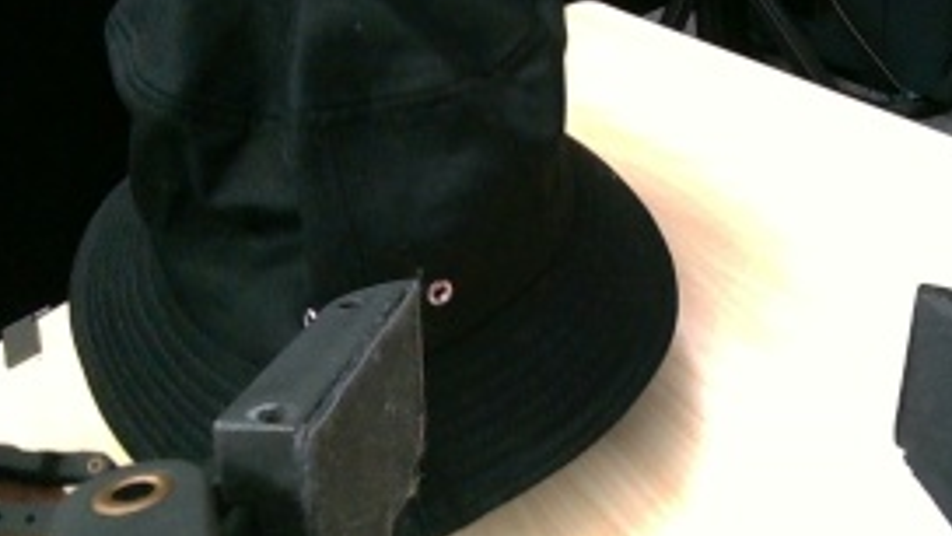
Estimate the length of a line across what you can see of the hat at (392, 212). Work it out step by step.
True size: about 21.2 cm
Opposite edges: (129, 113), (673, 319)
Size in pixels = sqrt((673 - 129)^2 + (319 - 113)^2) = 582 px
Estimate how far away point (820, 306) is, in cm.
38.8
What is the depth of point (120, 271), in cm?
30.9
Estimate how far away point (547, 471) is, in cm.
28.2
